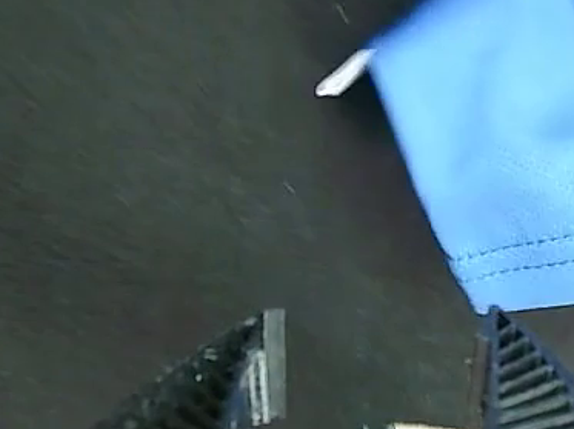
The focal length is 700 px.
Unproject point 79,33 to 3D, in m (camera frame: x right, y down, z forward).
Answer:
(-0.061, -0.054, 0.215)

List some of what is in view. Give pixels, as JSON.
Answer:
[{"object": "small white tag", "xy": [343, 76]}]

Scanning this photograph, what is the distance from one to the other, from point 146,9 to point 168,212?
0.217ft

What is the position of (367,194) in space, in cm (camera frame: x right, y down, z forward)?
(2.7, -0.7, 23.5)

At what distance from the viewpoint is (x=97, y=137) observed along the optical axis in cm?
22.9

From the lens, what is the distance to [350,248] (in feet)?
0.799

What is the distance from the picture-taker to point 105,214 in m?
0.241

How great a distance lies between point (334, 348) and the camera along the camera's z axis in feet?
0.856

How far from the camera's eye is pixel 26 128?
0.229 meters

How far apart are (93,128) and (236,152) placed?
0.045m

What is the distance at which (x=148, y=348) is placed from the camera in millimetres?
264

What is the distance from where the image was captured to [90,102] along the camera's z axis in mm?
224

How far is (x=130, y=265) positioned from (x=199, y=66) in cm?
7.6

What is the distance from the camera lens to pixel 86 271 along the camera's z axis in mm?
251
